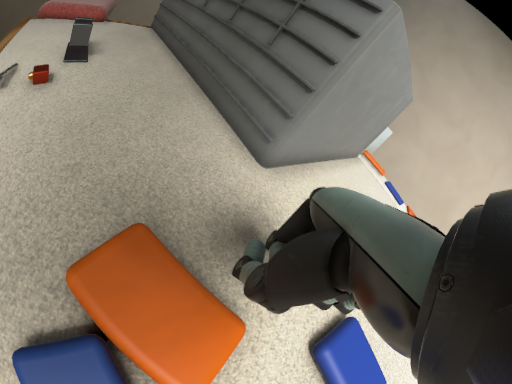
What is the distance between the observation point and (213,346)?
124 mm

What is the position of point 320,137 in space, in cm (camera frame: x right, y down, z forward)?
(11.7, -9.9, 37.5)

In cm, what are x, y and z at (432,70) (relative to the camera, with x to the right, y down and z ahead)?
(154.3, -106.2, 123.5)

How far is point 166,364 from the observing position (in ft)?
0.326

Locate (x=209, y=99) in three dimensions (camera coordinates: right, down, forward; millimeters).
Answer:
(-93, -185, 401)

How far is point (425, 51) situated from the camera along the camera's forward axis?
1.220m

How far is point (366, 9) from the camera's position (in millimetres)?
183

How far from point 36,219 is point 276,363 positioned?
249mm

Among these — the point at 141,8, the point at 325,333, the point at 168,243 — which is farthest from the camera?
the point at 141,8

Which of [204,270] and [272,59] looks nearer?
[204,270]

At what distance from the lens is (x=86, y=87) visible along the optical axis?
232 mm

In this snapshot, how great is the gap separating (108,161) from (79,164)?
0.110ft

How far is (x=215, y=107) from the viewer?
1.290 ft

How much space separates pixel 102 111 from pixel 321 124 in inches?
12.92

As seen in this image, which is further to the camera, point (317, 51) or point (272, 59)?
point (272, 59)

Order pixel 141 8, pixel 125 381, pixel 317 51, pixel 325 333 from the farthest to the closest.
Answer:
pixel 141 8
pixel 317 51
pixel 325 333
pixel 125 381

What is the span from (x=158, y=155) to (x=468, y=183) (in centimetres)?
216.6

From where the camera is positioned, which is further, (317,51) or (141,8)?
(141,8)

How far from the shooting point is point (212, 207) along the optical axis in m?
0.239

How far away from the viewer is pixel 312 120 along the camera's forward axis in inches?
11.74

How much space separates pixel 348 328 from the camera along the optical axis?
0.198 meters

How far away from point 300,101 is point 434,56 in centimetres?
205.9

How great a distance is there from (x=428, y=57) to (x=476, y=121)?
0.697m
